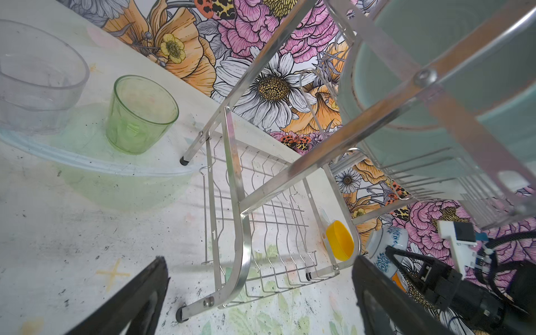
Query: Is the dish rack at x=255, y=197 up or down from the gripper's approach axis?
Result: down
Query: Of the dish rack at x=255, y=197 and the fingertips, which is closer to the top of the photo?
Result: the dish rack at x=255, y=197
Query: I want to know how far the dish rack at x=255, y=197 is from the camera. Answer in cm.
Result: 18.4 cm
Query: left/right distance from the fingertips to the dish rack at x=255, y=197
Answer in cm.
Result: left by 0.4 cm
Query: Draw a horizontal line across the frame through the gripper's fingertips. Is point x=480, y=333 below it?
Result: yes
